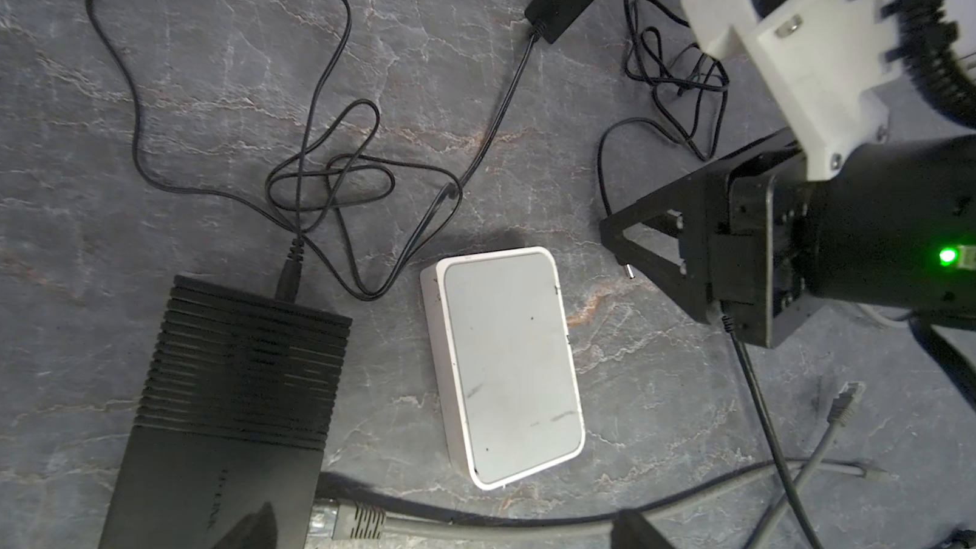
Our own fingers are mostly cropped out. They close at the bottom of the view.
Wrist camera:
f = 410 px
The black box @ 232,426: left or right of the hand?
left
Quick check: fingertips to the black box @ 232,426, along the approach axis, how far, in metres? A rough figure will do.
0.05
